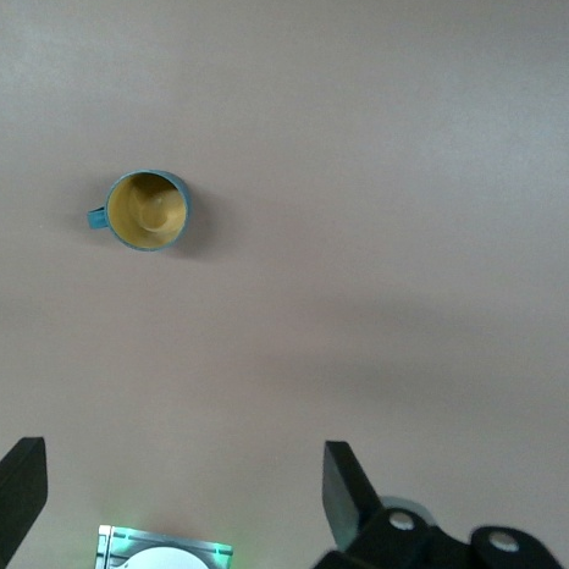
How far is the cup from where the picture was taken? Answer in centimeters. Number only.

56.5

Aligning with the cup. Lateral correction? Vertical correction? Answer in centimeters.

left: 7.4, up: 9.4

